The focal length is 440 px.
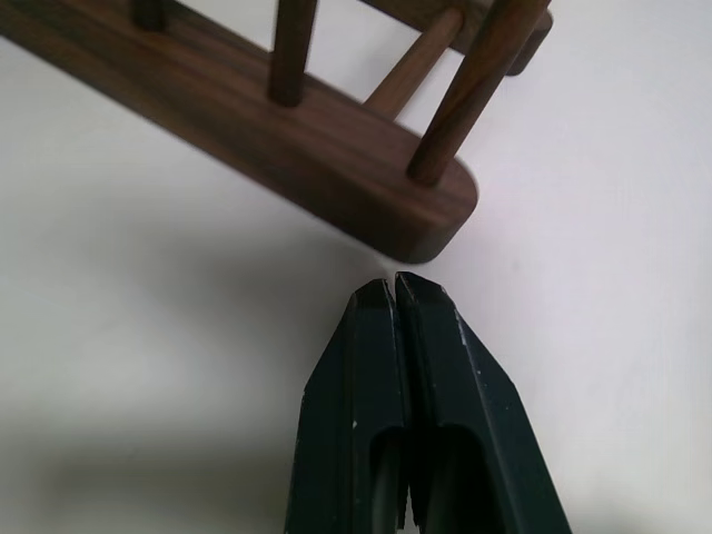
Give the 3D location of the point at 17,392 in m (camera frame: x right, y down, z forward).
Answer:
(-0.062, 0.023, 0.081)

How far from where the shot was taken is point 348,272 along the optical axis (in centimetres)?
10.5

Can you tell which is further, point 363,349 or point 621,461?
point 621,461

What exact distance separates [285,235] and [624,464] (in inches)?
3.66

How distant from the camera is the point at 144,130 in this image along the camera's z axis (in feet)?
0.365

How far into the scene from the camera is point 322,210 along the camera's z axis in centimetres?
10.9

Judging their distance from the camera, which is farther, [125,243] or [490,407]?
[125,243]

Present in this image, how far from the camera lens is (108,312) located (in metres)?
0.091

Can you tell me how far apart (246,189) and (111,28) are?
5.0 cm

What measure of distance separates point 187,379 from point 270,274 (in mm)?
29

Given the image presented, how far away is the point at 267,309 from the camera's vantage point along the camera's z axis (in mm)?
98

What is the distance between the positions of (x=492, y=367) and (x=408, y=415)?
0.016m

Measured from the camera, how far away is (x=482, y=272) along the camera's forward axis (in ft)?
0.370

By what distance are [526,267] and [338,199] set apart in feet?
0.177

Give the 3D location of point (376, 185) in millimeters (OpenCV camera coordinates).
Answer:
(6, -18, 99)

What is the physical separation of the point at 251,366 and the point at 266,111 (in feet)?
0.188

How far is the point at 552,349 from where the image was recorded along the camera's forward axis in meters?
0.106

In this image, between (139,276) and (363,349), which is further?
(139,276)

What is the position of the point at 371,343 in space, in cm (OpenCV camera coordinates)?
(0.3, 1.2, 6.8)

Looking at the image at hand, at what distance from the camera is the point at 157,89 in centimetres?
10.6

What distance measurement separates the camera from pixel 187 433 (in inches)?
3.27
